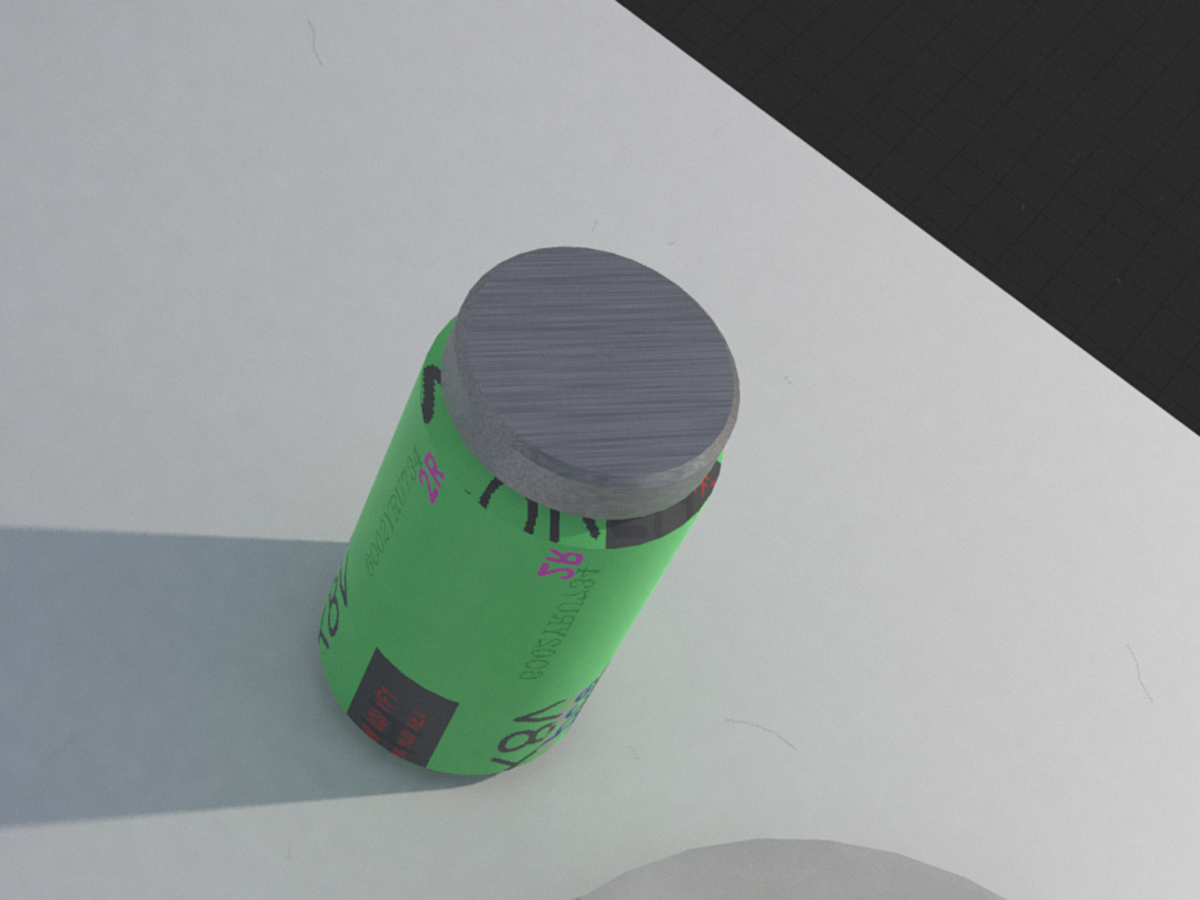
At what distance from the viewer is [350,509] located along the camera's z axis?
0.641 meters

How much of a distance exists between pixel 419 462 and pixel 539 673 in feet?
0.199

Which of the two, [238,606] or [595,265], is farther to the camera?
[238,606]

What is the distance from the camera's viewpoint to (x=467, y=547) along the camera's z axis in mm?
533

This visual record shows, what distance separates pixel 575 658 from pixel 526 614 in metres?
0.026

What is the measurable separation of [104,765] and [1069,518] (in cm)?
27.7

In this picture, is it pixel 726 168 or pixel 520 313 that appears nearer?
pixel 520 313

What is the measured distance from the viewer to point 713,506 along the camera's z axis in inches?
26.60

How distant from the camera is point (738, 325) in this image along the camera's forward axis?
0.714m

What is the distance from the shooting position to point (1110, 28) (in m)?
2.043

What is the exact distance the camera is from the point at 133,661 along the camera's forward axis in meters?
0.599

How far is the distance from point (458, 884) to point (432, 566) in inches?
3.47

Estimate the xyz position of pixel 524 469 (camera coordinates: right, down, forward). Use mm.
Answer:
(-15, 4, 512)

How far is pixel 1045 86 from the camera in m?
1.980

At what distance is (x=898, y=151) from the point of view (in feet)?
6.204

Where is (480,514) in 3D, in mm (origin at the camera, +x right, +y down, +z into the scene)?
(-24, 13, 524)

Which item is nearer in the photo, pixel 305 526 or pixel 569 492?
pixel 569 492
